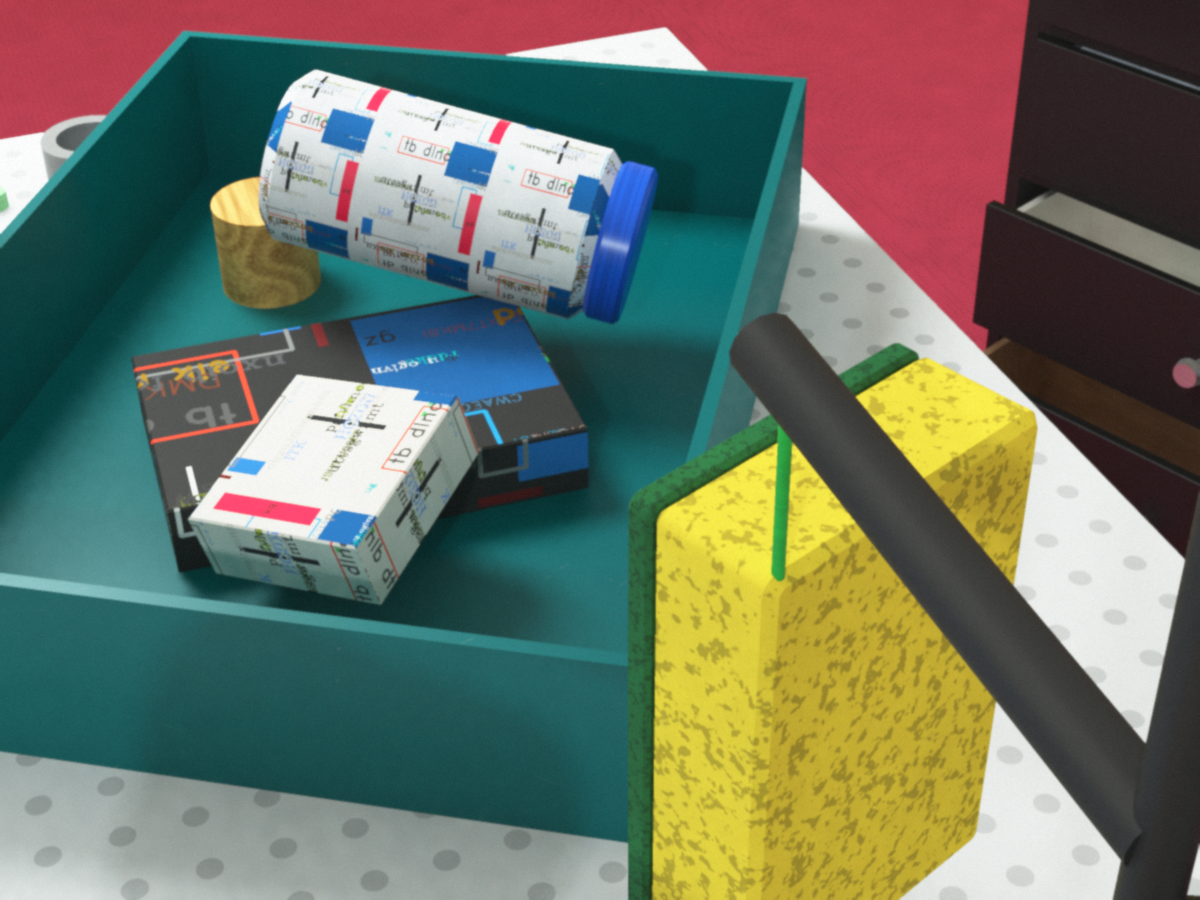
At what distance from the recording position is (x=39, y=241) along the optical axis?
0.797 metres

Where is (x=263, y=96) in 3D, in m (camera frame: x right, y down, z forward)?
(-0.163, -0.171, 0.936)

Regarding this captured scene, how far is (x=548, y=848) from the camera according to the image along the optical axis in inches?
23.92

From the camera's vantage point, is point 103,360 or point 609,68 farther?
point 609,68

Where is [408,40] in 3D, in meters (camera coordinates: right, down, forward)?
(-0.290, -0.621, 2.939)

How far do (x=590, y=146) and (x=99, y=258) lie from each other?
232mm

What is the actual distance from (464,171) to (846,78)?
213.6cm

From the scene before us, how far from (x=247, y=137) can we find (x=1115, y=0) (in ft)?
3.417

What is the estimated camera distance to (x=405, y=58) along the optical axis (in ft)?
2.981

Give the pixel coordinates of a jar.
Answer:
[455, 197]

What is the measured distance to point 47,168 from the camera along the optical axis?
3.147ft

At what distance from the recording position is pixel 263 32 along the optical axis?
297.0 cm

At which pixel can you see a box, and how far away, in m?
[336,487], 0.664 m

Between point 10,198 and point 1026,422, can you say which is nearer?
point 1026,422

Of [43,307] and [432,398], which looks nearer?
[432,398]

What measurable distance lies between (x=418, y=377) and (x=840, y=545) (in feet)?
1.508

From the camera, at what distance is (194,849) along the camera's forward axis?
0.609 meters

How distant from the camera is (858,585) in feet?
1.079

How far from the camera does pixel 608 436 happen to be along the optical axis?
2.559ft
